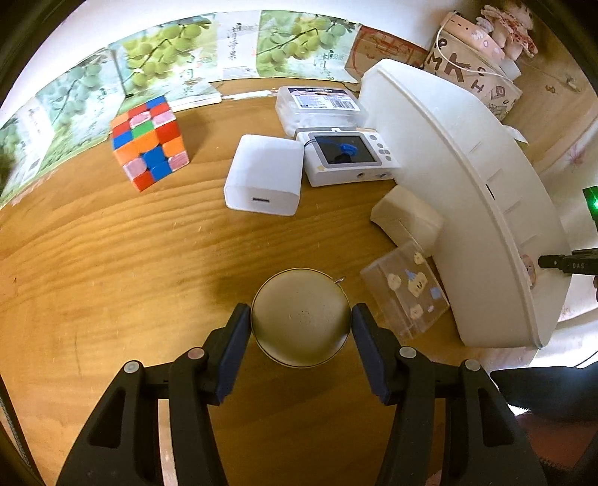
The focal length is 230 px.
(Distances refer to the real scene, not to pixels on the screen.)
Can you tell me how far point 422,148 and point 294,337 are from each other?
168 millimetres

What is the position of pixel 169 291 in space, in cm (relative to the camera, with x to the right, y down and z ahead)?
(-9.0, 2.8, 13.9)

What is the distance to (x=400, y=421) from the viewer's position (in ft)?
0.147

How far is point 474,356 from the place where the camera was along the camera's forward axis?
0.156 metres

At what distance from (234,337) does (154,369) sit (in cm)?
3.6

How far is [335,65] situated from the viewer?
0.958 feet

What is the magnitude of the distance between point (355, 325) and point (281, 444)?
4.03 inches

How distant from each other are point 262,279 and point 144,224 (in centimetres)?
10.6

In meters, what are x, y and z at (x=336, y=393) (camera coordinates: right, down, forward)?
(0.025, 0.097, 0.133)

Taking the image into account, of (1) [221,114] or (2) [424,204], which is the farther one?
(1) [221,114]

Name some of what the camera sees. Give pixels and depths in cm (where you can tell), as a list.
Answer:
- clear plastic box (318, 108)
- cream case (407, 217): 15.4 cm
- clear sticker case (406, 292)
- round gold tin (301, 318): 10.7 cm
- white charger (264, 176): 15.0 cm
- white bin (467, 168): 11.9 cm

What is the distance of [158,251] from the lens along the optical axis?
0.483 feet

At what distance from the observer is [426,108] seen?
5.34 inches

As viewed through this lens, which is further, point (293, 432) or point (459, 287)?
point (459, 287)

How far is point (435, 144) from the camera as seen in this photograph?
0.460 ft

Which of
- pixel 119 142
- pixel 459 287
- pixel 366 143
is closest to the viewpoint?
pixel 119 142

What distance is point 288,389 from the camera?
13.0 cm

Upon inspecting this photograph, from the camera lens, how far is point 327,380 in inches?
5.35
